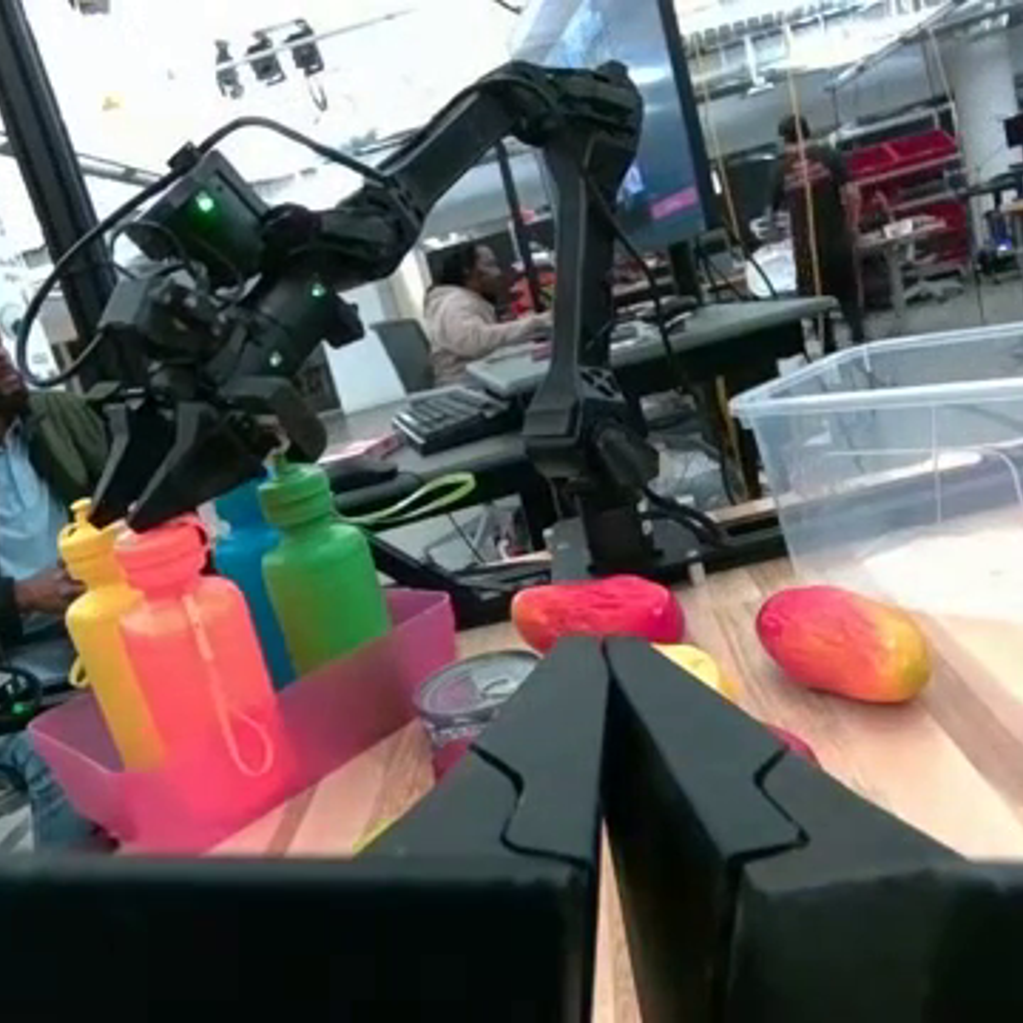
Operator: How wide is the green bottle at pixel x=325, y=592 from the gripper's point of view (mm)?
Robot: approx. 69 mm
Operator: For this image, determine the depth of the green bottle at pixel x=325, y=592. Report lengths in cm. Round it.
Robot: approx. 60 cm
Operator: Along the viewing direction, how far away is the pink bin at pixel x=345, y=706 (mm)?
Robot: approx. 596 mm
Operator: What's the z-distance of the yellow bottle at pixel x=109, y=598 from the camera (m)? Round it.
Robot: approx. 0.55 m
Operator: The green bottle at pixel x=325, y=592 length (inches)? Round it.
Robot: approx. 5 in
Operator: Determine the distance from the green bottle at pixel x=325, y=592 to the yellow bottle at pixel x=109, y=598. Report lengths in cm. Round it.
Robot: approx. 13 cm
